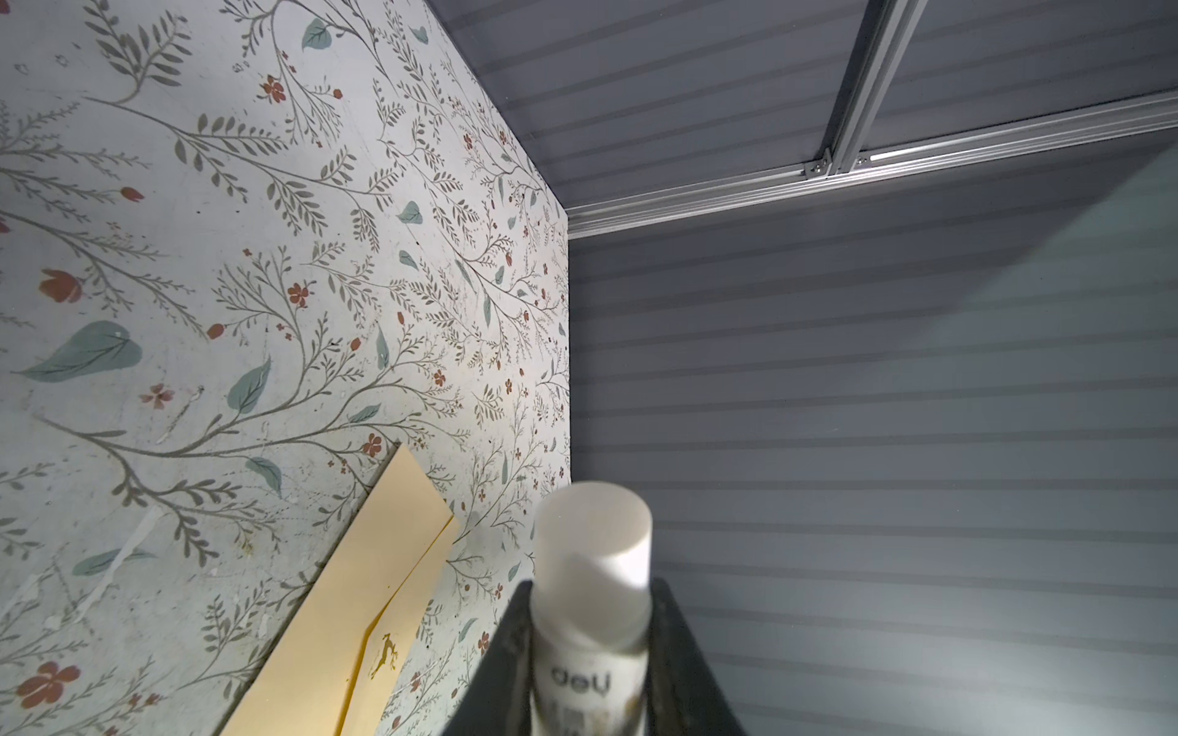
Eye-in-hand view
Could you tell me the width of the small translucent cap? Answer in centimeters. -> roughly 2.1 centimeters
Which one is more distant from the lens: the envelope or the small translucent cap? -> the envelope
